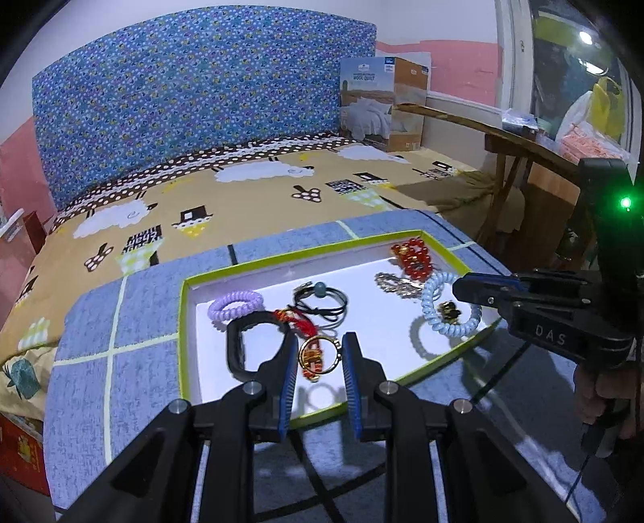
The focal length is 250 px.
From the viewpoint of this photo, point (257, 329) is 207mm away.
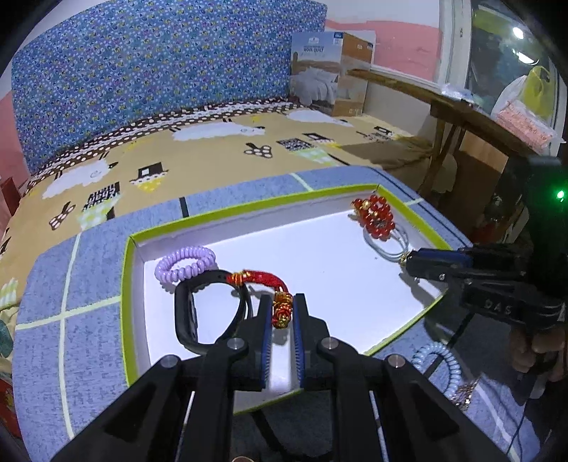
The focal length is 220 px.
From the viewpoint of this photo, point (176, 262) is 171mm away.
